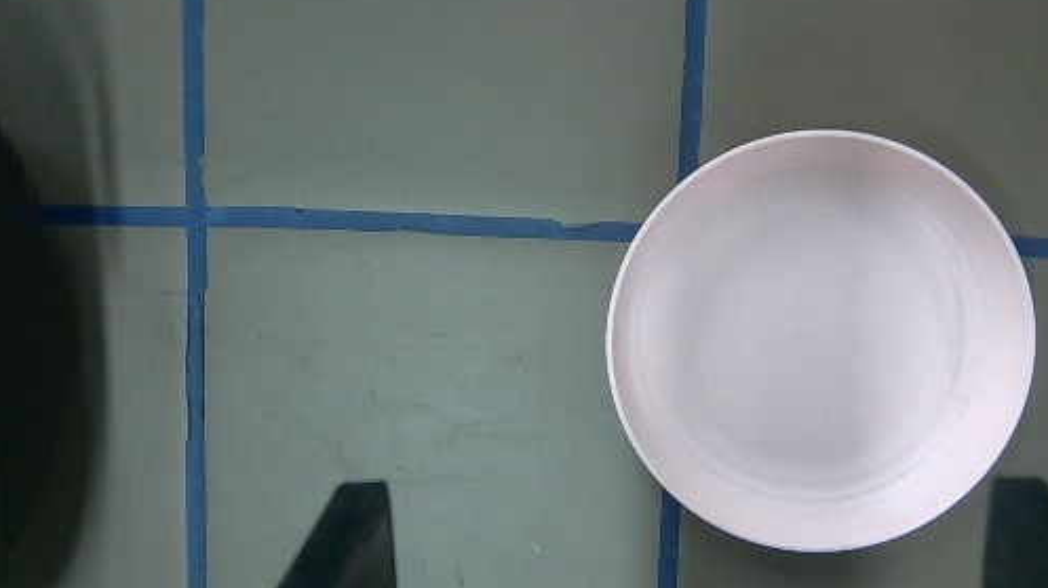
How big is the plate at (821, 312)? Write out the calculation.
Physical size ≈ 19.4 cm
Edges: (606, 341), (1034, 341)
Apparent size = 1034 − 606 = 428 px
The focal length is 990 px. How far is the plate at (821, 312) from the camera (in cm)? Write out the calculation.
Depth = focal length × physical size / apparent size = 990 × 19.4 / 428 = 44.9 cm
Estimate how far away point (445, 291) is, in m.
0.48
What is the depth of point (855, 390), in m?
0.47
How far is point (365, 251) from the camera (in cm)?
47.6
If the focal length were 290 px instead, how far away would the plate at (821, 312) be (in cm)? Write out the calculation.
Depth = focal length × physical size / apparent size = 290 × 19.4 / 428 = 13.1 cm
